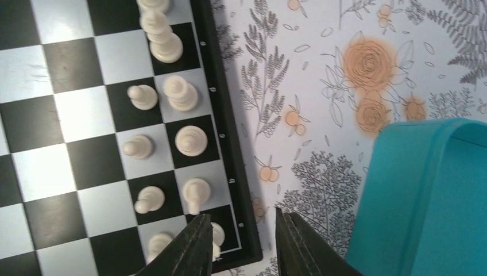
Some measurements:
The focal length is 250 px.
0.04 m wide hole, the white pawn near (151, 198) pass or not Yes
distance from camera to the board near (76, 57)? 15.7 cm
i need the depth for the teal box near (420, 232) 14.2 cm
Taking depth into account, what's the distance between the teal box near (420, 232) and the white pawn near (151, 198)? 16.4 cm
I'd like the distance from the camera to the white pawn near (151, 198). 15.9 cm
